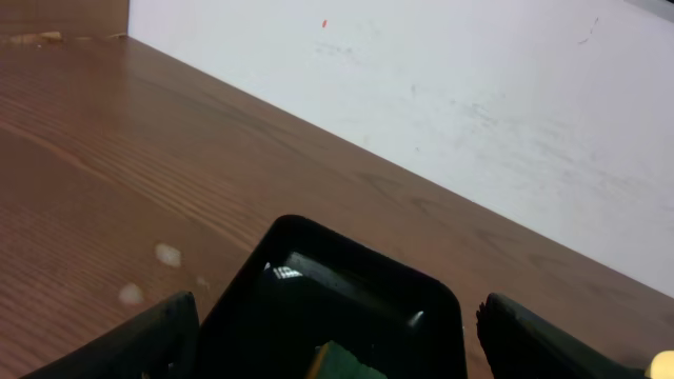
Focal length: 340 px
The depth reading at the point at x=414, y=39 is 52.7 centimetres.
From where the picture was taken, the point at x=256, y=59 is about 59.8 centimetres away.
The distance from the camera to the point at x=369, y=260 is 32.4 centimetres.
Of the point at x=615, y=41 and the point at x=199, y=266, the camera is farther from the point at x=615, y=41.
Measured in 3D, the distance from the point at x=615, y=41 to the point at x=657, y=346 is 42.1 centimetres.
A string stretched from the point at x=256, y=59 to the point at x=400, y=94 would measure 25.9 centimetres.
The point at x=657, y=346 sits 46.0 centimetres from the camera.
